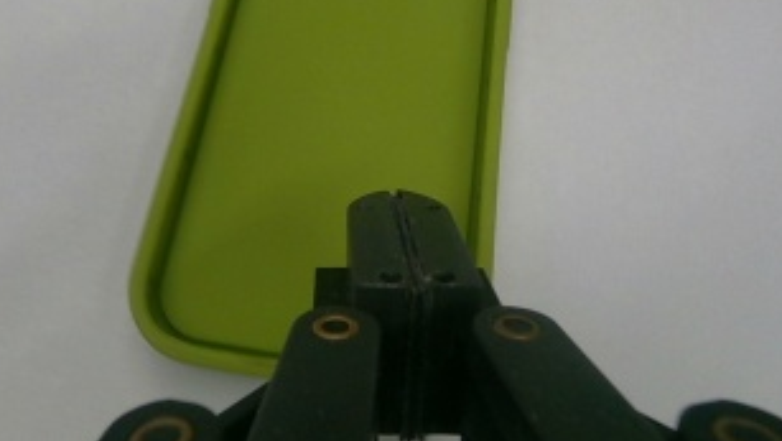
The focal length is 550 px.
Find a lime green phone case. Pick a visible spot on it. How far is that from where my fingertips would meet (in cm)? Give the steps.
Where the fingertips would meet: at (384, 243), depth ≈ 11.4 cm
Lime green phone case: at (342, 105), depth ≈ 14.3 cm
Forward = object depth - fingertip depth = 14.3 - 11.4 = 2.9 cm
Right of the fingertips ≈ -0.8 cm
Down from the fingertips ≈ -3.4 cm
Total distance = sqrt(forward^2 + right^2 + down^2) = sqrt(2.9^2 + (-0.8)^2 + (-3.4)^2) = 4.5 cm
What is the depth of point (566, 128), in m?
0.145
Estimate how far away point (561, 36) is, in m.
0.155
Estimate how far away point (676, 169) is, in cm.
14.3
